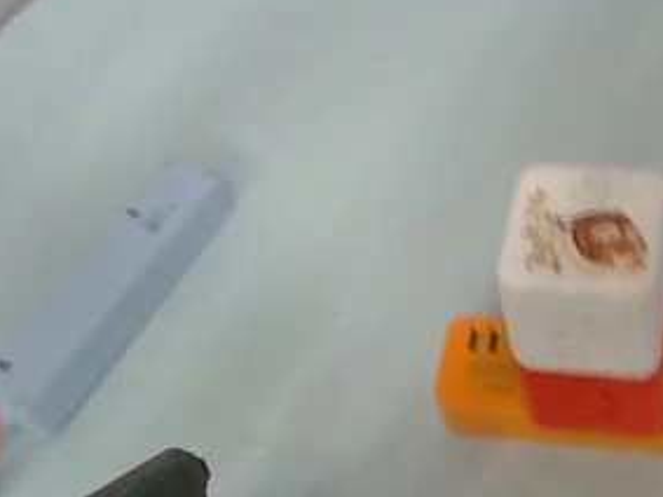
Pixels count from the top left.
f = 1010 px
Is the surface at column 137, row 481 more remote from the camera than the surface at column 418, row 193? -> No
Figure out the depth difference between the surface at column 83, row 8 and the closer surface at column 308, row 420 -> 24.6 cm
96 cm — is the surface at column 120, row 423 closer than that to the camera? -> Yes
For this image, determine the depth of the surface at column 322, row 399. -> 51.2 cm
